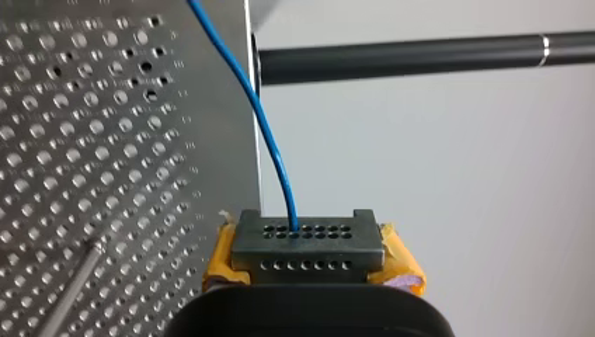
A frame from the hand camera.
- From this vantage point, how far off is pixel column 192, row 48? Give it in cm. Leave out the unit.
= 29.7
- Along the viewing direction, how far away is pixel column 375, row 72? Give it in cm. Leave out the unit.
= 35.3
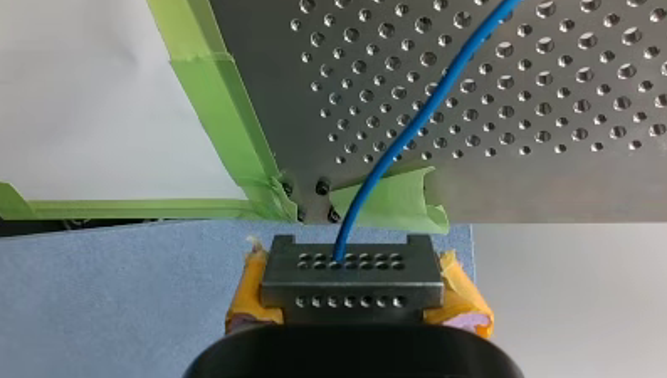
- From this vantage point, how far off is the perforated table located at column 572, row 86? Give it in cm. Leave out the unit.
= 28.0
- Along the viewing direction, how far away is the blue sheet located at column 110, row 313? Give it in cm. Leave out the unit.
= 53.0
